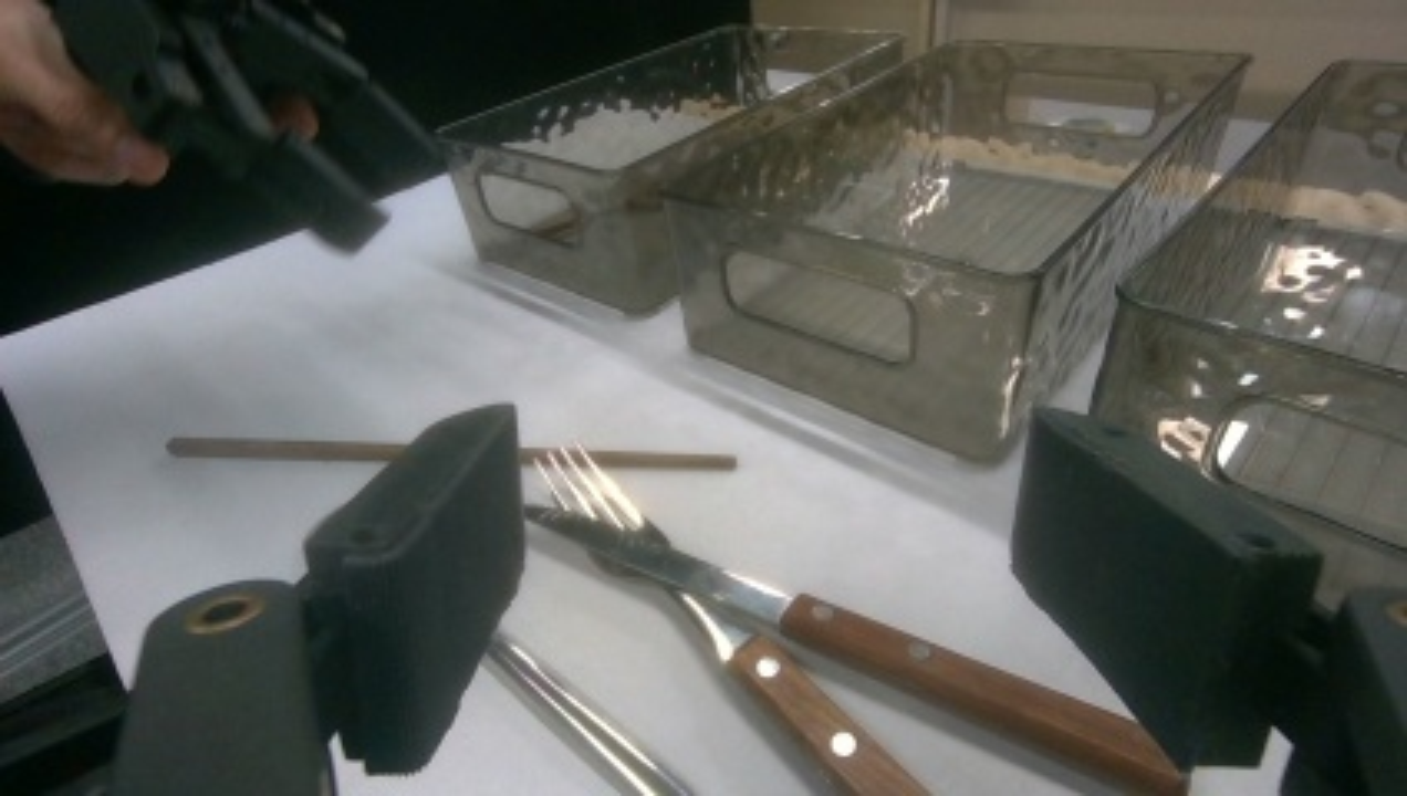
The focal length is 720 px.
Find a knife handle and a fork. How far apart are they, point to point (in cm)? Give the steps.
Knife handle: at (1096, 737), depth ≈ 16.5 cm
Fork: at (847, 754), depth ≈ 16.9 cm
Gap across the image ≈ 5.7 cm
Depth gap = 16.9 - 16.5 = 0.4 cm
Straight-line distance = sqrt(gap across the image^2 + depth gap^2) = sqrt(5.7^2 + 0.4^2) = 5.7 cm
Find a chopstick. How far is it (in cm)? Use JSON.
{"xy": [184, 446], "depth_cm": 31.9}
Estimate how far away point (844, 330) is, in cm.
33.1
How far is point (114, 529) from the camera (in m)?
0.282
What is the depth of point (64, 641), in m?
1.027
